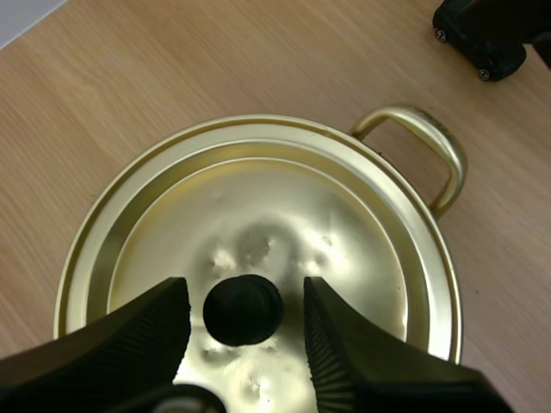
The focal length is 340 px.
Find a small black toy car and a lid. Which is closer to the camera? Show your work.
Small black toy car: pixel (496, 60), depth: about 21.9 cm
Lid: pixel (281, 200), depth: about 15.7 cm
Compare the depths: 15.7 < 21.9
Answer: lid
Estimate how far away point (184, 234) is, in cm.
16.1
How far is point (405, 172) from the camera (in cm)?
22.4
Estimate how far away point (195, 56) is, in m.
0.258
